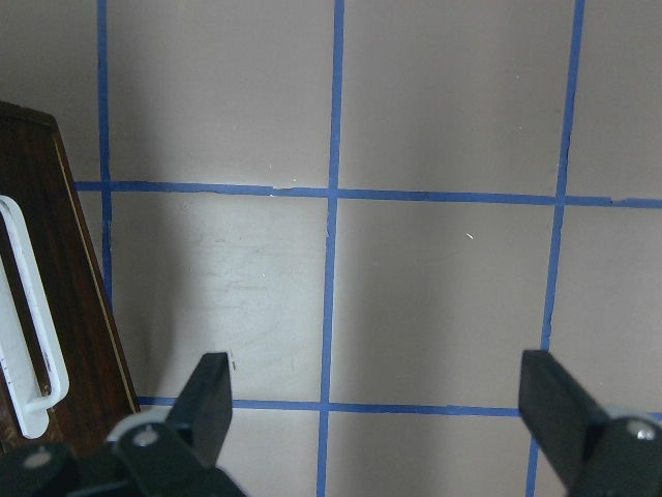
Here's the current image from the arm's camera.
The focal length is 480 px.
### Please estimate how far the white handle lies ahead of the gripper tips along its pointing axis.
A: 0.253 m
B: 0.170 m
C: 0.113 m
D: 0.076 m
B

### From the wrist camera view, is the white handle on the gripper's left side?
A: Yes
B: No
A

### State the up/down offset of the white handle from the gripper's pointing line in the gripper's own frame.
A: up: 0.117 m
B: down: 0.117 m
B

